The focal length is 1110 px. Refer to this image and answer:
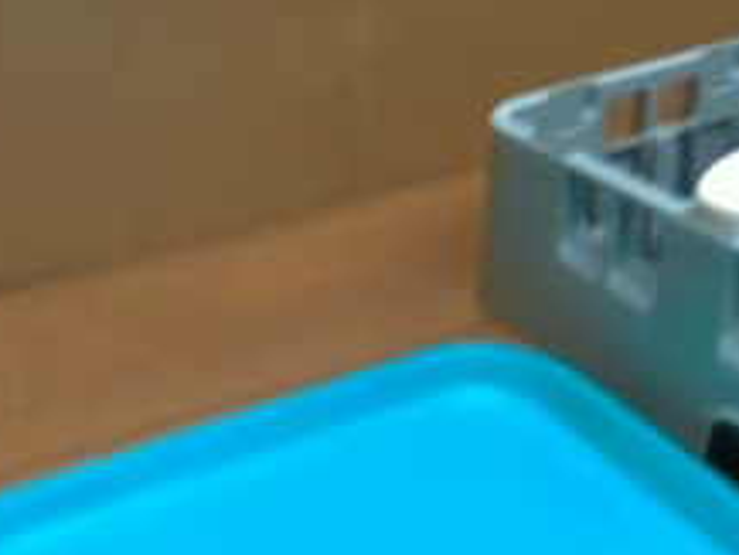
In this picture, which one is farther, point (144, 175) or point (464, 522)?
point (144, 175)

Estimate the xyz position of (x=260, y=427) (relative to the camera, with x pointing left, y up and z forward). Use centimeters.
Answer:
(5.0, -6.7, 50.0)

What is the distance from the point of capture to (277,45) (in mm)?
647

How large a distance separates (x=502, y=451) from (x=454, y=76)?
297 mm

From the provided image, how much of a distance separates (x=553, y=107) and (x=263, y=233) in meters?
0.19

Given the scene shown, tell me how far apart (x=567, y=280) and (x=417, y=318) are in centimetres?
9.1

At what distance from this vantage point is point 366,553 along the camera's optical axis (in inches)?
17.57

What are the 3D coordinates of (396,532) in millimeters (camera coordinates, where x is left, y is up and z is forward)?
(-8, -101, 458)

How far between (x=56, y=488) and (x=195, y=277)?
212 mm

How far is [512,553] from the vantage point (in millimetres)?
447

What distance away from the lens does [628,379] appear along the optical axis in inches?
20.47

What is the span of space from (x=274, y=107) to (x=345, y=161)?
2.59 inches

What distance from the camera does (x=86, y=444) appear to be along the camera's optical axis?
51.1 cm

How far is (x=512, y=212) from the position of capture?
1.862 ft

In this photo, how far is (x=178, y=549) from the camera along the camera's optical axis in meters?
0.45

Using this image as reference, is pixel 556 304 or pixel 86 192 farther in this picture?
pixel 86 192

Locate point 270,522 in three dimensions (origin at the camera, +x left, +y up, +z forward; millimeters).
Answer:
(42, -100, 461)

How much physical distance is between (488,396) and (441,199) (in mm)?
215

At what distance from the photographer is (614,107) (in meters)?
0.64

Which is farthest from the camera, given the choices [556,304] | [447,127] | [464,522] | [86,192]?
[447,127]

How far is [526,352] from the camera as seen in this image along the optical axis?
0.54 meters

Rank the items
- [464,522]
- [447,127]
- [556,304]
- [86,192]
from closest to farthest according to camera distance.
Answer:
1. [464,522]
2. [556,304]
3. [86,192]
4. [447,127]
